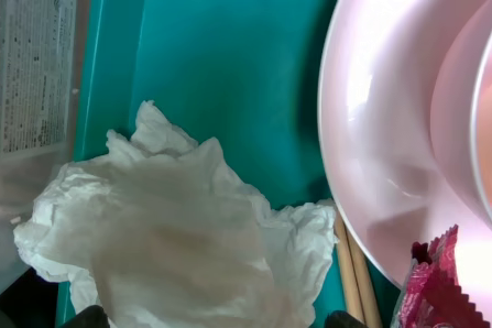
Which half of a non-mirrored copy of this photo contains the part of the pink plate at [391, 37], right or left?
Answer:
right
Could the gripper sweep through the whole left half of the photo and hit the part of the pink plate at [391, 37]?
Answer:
no
